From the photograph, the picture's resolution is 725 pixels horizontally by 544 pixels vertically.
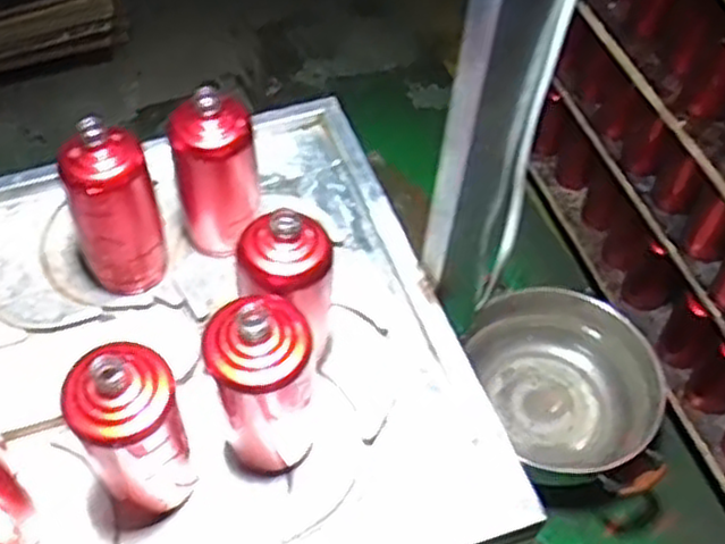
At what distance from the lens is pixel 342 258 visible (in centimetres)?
90.3

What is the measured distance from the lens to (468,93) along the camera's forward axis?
25.58 inches

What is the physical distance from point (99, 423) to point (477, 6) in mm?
396

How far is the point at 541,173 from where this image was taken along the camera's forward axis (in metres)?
1.829

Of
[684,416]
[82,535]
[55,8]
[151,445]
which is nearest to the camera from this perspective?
[151,445]

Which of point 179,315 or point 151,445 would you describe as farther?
point 179,315

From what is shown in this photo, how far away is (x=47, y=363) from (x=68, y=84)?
1.553 m

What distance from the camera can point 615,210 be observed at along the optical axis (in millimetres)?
1634

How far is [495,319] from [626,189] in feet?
1.103

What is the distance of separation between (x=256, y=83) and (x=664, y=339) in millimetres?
1552

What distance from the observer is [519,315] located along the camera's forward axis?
1.565 metres

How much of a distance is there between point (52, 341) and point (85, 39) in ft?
4.736

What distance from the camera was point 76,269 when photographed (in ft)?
2.804

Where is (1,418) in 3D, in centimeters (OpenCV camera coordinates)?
(-35.4, 14.4, 79.5)

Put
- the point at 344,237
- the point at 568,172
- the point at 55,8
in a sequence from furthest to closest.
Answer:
the point at 55,8, the point at 568,172, the point at 344,237

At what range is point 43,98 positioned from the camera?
2.182 metres

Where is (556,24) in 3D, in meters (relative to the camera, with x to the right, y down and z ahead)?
(0.135, -0.173, 0.596)

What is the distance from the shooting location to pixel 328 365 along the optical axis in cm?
79.2

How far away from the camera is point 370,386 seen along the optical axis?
777mm

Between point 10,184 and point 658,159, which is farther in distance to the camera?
point 658,159

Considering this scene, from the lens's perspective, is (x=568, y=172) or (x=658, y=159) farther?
(x=568, y=172)

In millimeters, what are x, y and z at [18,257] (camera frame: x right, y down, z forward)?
(-371, -16, 876)

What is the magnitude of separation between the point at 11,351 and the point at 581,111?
47.02 inches
